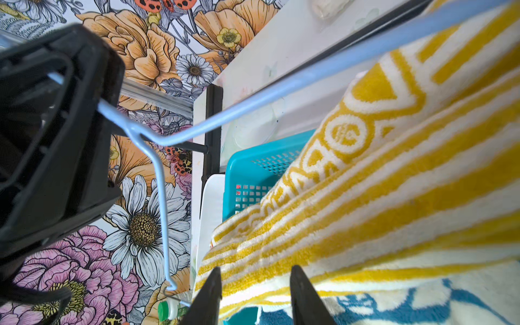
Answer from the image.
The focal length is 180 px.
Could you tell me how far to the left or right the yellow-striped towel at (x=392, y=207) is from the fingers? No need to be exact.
Looks like 8 cm right.
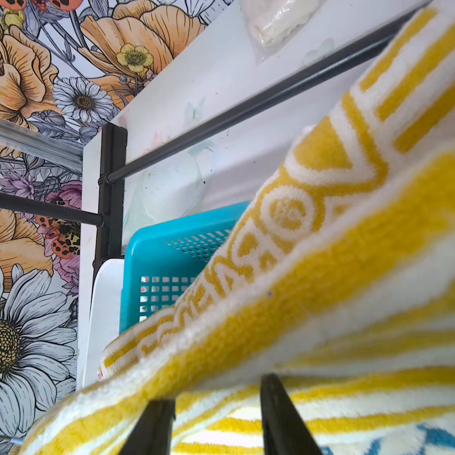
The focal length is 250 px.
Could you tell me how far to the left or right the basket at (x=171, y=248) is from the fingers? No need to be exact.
Looks like 5 cm left.
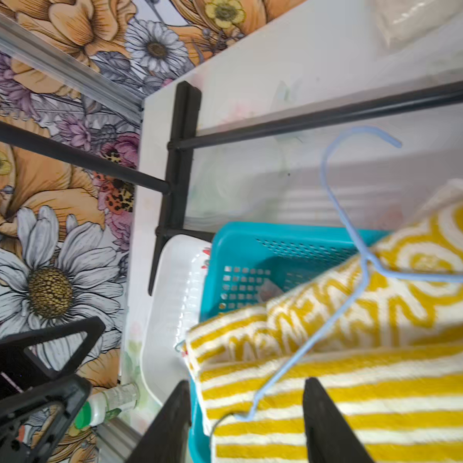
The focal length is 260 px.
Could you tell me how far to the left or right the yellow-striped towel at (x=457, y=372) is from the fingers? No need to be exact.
Looks like 11 cm right.
